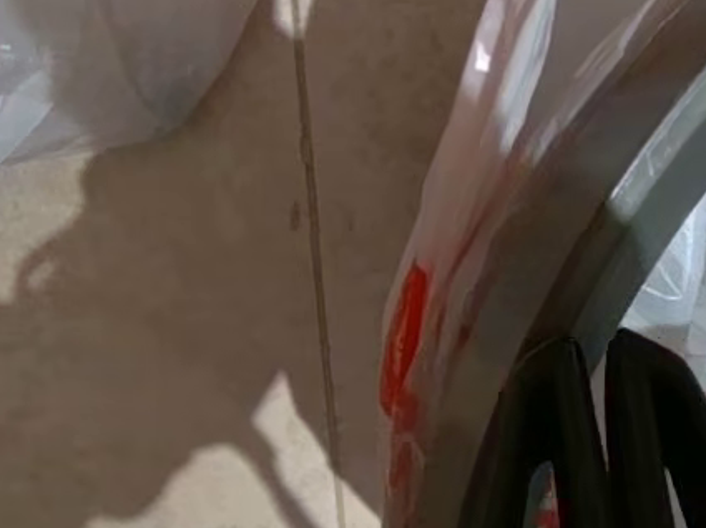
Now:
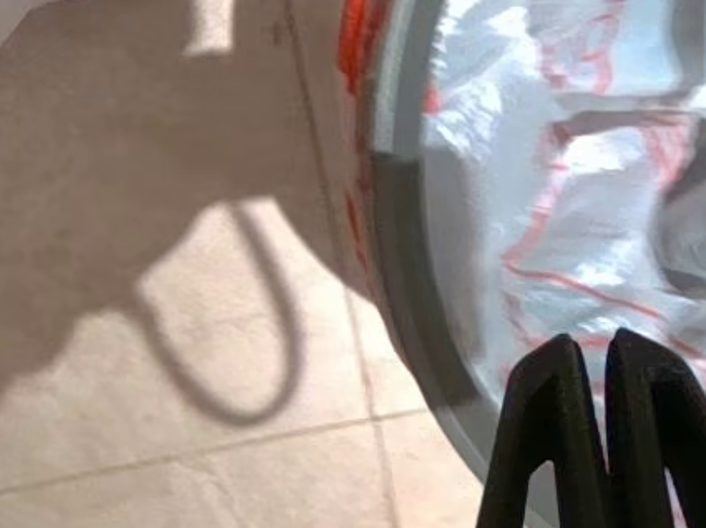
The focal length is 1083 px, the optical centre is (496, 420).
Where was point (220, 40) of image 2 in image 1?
[228, 218]
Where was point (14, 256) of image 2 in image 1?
out of view
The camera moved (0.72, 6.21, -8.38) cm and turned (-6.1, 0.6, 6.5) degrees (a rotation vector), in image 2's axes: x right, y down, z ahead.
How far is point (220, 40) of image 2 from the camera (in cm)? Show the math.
Same point in image 1: (228, 218)
Lens distortion: small
With the camera's turn undone = (228, 218) rotated by (6.1, -0.6, -6.5) degrees = (181, 129)
Parallax in y = 129 - 40 = 89 px
Pixels from centre = 129 - 420 = -291 px
Depth = (focal length * move down - pixels from centre * move ahead) / parallax = (1083 * 6.21 - (-291) * (-8.38)) / 89 = (6725.43 - 2438.58) / 89 = 4286.85 / 89 = 48.2 cm
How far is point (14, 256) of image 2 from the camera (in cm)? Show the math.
Same point in image 1: out of view, so can't triangulate
Estimated depth ≈ 51.1 cm
